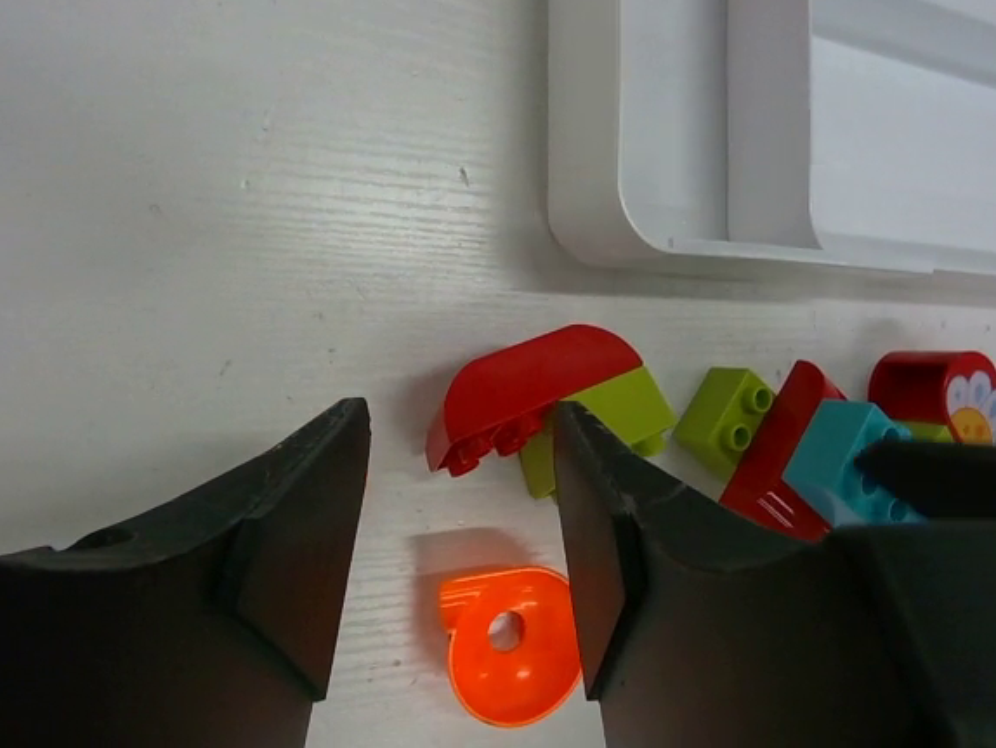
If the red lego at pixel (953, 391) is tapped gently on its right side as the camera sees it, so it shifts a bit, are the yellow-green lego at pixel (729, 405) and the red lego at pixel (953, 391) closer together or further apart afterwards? closer together
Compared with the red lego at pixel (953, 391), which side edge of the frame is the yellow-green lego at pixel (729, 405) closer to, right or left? left
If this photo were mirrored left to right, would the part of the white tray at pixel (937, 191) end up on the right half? no
